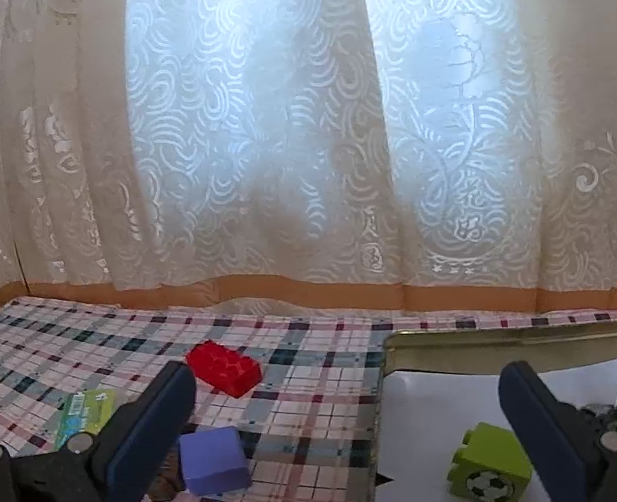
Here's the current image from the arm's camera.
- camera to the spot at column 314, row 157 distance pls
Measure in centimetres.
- Around 33.4 cm.
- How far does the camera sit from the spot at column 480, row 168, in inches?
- The spot at column 480, row 168 sits about 11.8 in away.
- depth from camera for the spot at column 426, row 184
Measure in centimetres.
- The camera is 32.6 cm from the spot at column 426, row 184.
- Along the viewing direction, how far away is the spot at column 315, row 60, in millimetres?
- Its depth is about 295 mm.
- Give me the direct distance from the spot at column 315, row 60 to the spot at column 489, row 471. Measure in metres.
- Best guess: 0.328 m.
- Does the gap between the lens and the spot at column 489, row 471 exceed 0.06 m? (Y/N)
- Y
